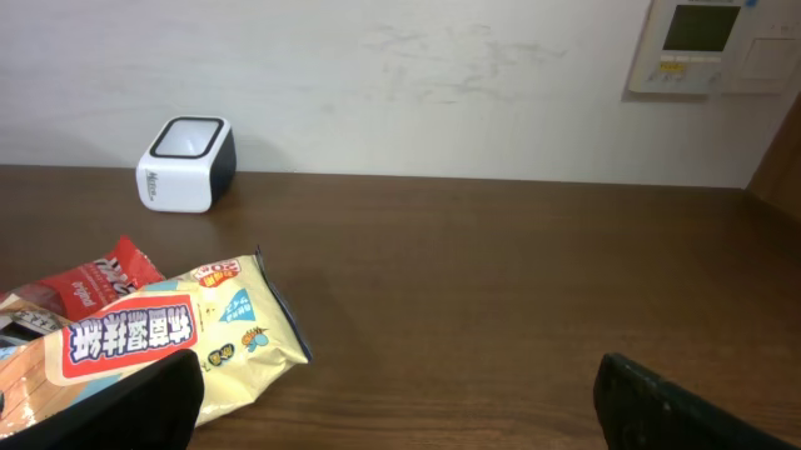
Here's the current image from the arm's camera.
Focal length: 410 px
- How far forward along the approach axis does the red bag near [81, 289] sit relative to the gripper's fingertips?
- 19.4 cm
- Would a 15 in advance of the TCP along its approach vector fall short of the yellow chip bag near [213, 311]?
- no
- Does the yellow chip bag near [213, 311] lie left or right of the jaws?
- left
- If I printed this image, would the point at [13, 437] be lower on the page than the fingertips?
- yes
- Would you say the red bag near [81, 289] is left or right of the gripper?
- left
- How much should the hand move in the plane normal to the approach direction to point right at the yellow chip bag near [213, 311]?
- left 13.3 cm / down 10.7 cm
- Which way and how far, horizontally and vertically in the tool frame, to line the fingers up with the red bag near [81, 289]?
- left 25.0 cm / down 10.8 cm
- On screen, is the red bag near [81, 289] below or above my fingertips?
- above
